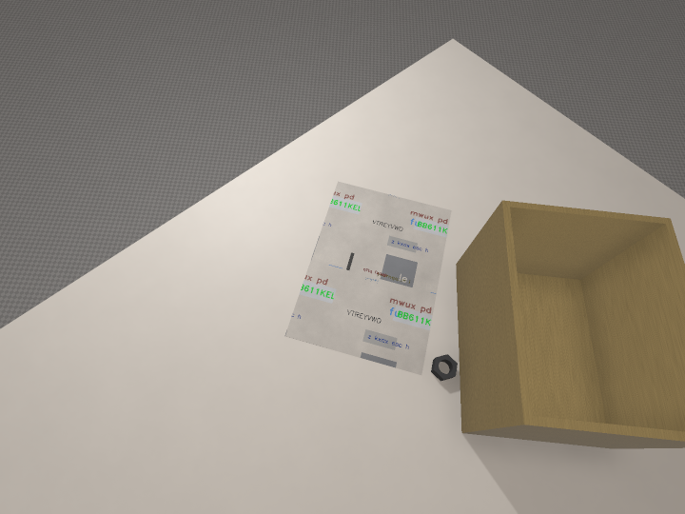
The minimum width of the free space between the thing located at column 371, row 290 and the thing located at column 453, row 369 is 12 mm.
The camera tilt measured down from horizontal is 64 deg.
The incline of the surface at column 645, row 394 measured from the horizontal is 90 deg.
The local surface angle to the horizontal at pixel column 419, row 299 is 0 deg.
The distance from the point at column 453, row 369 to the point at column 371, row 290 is 169 mm.
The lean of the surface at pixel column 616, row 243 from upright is 0 deg.
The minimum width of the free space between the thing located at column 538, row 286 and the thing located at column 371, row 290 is 23 mm.
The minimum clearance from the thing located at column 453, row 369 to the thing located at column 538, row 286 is 8 mm.
